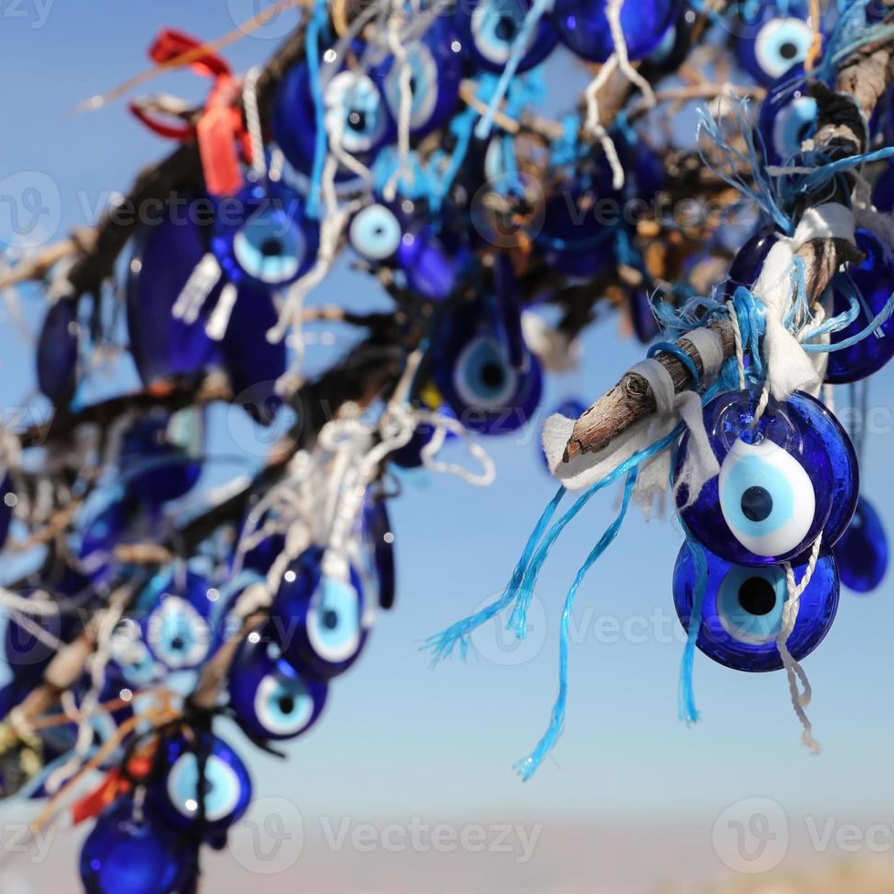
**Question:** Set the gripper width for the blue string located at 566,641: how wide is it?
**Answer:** 0.3 cm

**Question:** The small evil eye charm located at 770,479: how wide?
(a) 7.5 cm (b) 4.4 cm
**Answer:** b

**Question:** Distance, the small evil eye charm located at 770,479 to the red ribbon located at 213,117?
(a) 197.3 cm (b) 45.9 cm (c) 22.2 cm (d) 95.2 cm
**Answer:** b

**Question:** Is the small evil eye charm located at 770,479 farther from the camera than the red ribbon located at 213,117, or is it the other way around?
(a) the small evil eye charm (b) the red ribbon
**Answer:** b

